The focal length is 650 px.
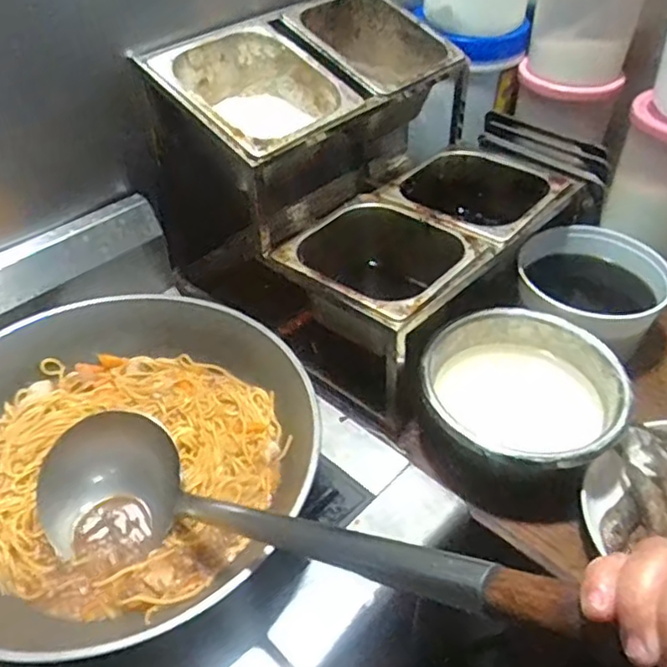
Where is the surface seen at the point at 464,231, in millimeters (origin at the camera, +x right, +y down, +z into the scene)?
(142, -110, 707)

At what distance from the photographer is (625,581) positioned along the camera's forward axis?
24.0 cm

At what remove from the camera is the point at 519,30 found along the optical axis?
0.95m

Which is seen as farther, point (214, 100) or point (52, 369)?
point (214, 100)

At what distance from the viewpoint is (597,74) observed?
102.2 cm

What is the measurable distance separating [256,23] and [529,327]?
466mm

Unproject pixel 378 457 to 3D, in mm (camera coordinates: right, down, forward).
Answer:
(43, 119, 623)

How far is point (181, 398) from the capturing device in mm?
622

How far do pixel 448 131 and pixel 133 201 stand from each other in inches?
17.76

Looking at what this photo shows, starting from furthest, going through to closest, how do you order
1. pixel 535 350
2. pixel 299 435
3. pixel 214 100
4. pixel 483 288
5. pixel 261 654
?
pixel 483 288, pixel 214 100, pixel 535 350, pixel 299 435, pixel 261 654

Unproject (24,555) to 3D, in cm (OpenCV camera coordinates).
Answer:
(-24.2, 17.5, 51.3)

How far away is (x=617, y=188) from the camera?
97.5 centimetres

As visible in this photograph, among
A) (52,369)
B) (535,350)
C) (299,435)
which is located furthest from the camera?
(535,350)

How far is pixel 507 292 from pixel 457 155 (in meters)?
0.20

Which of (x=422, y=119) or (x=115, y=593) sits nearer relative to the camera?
(x=115, y=593)

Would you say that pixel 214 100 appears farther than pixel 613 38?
No

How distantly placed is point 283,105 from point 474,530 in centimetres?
51.5

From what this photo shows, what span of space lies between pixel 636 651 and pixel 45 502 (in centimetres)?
44.9

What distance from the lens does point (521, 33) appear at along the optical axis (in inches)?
37.52

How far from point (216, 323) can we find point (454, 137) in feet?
1.54

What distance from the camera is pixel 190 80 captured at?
0.72m

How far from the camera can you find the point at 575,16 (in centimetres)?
103.8

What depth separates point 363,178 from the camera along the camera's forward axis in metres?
1.08
